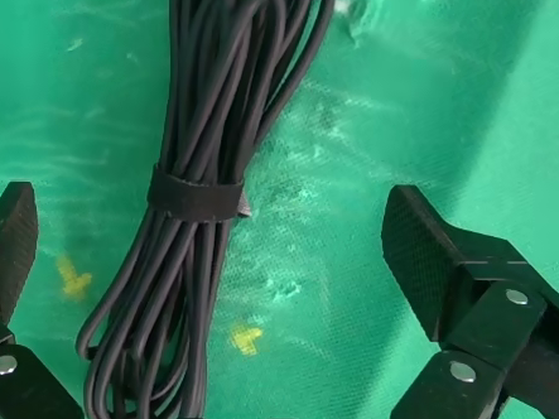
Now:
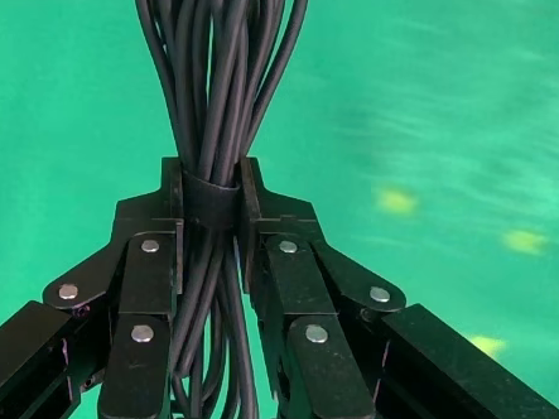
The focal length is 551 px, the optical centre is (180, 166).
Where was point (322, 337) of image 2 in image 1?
on the gripper
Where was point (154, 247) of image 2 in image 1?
on the gripper
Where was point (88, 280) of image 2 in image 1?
on the gripper
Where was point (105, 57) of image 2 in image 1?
out of view
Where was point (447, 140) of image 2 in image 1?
[307, 248]
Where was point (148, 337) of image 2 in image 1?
on the gripper
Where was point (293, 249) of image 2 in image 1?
on the gripper
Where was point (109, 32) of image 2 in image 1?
out of view
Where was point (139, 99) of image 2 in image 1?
out of view
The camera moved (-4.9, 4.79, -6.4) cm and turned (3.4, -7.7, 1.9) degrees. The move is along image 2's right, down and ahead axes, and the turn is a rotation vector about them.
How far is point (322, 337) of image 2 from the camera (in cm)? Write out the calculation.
Match in image 1: it moves with the camera, so can't triangulate
Estimated depth: about 9.5 cm
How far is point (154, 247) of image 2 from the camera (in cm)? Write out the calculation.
Match in image 1: it moves with the camera, so can't triangulate
Estimated depth: about 12.2 cm
